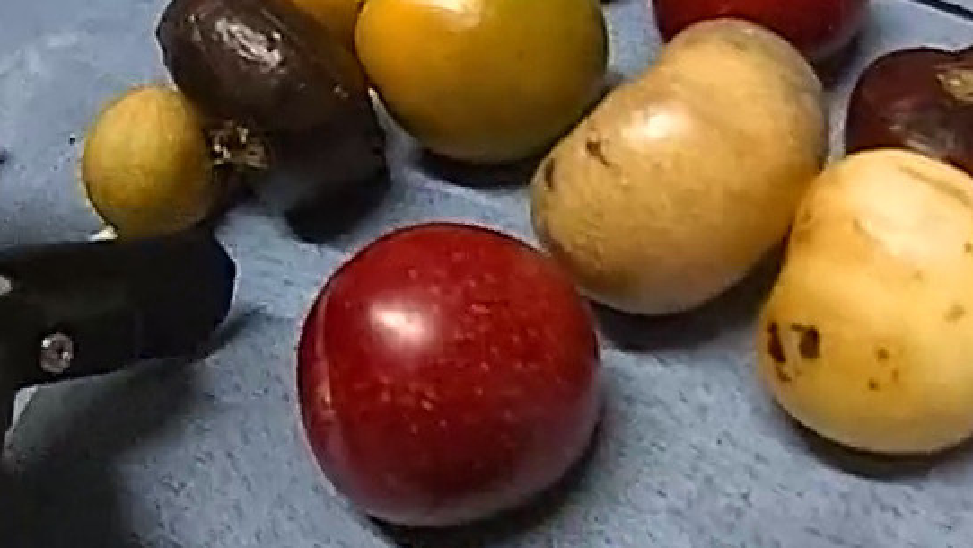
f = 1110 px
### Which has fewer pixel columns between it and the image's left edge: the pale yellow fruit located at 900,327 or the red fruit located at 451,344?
the red fruit

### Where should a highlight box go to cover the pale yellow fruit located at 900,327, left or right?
right

